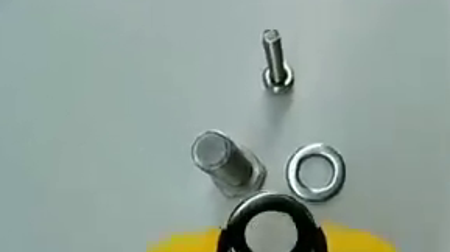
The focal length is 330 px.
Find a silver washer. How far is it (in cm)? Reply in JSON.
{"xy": [310, 195], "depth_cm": 19.2}
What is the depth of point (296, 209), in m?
0.13
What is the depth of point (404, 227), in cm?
17.8
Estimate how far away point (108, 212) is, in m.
0.20
